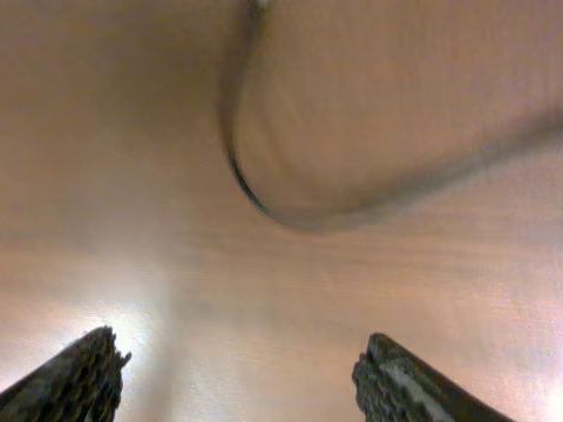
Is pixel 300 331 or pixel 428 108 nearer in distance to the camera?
pixel 428 108

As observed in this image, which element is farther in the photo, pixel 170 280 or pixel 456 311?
pixel 170 280

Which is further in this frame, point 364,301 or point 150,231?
point 150,231

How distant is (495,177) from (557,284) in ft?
0.199

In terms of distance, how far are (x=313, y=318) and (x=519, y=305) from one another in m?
0.112

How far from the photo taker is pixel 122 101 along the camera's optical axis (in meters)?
0.273

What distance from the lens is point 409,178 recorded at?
8.56 inches

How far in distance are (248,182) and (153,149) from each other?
0.260ft

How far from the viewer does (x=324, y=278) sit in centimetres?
24.3

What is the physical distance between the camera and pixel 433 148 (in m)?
0.211

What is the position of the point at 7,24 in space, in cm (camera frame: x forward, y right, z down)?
(30.1, -23.5, -16.1)

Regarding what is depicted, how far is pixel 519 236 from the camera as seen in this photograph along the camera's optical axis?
0.205 metres

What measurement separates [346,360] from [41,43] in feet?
1.102

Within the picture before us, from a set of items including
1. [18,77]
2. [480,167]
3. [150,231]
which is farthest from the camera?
[18,77]

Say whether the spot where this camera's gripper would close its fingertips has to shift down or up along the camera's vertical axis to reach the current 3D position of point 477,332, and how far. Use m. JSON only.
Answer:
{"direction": "down", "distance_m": 0.032}

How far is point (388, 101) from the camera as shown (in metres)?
0.214

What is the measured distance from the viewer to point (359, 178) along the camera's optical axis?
0.226 meters

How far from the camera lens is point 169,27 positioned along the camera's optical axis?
25.1cm

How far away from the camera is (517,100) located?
0.195 metres

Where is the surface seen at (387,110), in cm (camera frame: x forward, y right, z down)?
(21.5, 5.8, -5.5)

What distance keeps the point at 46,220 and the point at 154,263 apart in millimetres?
123

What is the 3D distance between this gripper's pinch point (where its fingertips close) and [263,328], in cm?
17.7

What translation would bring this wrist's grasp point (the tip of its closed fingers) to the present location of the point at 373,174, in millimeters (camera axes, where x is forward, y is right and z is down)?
(129, 62, -56)

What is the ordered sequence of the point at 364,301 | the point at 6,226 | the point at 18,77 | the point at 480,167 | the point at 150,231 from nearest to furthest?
1. the point at 480,167
2. the point at 364,301
3. the point at 150,231
4. the point at 18,77
5. the point at 6,226

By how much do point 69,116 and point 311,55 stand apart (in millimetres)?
203

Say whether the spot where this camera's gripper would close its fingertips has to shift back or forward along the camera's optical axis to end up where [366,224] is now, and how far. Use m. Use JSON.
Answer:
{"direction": "forward", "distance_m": 0.135}

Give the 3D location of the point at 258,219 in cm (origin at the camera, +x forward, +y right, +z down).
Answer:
(25.2, -1.6, 0.6)
